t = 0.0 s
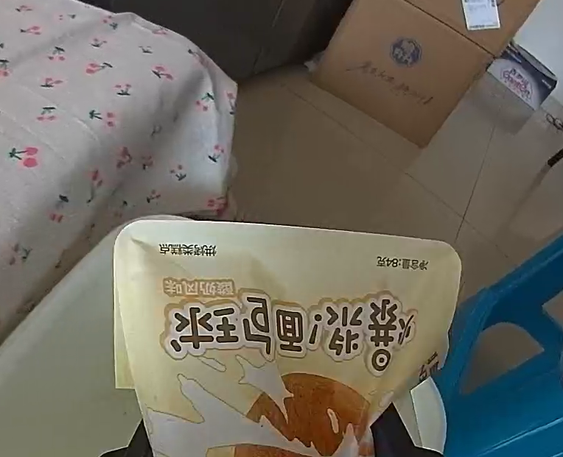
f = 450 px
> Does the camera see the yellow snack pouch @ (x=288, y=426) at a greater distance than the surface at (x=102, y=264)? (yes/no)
no
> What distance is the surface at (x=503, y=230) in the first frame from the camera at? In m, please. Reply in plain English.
The distance from the camera to the surface at (x=503, y=230) in the first frame is 1.042m.
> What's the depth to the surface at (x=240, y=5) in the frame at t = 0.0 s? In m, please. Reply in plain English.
The image puts the surface at (x=240, y=5) in the frame at t = 0.0 s at a depth of 0.666m.
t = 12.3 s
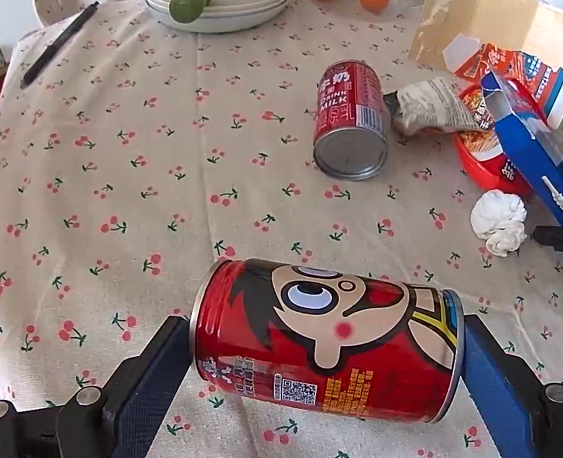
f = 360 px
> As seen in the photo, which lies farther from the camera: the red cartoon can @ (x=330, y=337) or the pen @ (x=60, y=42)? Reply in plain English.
From the camera's viewpoint, the farther of the red cartoon can @ (x=330, y=337) and the pen @ (x=60, y=42) is the pen.
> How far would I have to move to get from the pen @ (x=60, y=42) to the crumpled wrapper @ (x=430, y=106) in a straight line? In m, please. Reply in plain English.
The crumpled wrapper @ (x=430, y=106) lies at a distance from the pen @ (x=60, y=42) of about 0.388m.
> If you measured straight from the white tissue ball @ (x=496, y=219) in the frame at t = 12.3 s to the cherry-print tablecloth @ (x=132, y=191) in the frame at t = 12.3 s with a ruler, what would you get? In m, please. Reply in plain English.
A straight line from the white tissue ball @ (x=496, y=219) in the frame at t = 12.3 s to the cherry-print tablecloth @ (x=132, y=191) in the frame at t = 12.3 s would be 0.257m long.
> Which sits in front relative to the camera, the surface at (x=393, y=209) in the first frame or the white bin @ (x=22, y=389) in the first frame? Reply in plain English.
Looking at the surface at (x=393, y=209) in the first frame and the white bin @ (x=22, y=389) in the first frame, the camera sits closer to the white bin @ (x=22, y=389) in the first frame.
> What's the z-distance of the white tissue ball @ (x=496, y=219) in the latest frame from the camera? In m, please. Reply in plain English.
The white tissue ball @ (x=496, y=219) in the latest frame appears at a camera distance of 0.224m.
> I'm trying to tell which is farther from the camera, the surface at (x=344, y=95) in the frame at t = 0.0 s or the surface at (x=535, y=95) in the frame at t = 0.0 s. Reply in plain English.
Comparing the surface at (x=535, y=95) in the frame at t = 0.0 s and the surface at (x=344, y=95) in the frame at t = 0.0 s, the more distant object is the surface at (x=535, y=95) in the frame at t = 0.0 s.
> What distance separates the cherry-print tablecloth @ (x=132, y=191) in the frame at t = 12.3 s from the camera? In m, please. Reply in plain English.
The image puts the cherry-print tablecloth @ (x=132, y=191) in the frame at t = 12.3 s at a depth of 0.232m.
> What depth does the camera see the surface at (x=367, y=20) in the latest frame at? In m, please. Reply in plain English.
In camera coordinates, the surface at (x=367, y=20) in the latest frame has a depth of 0.385m.
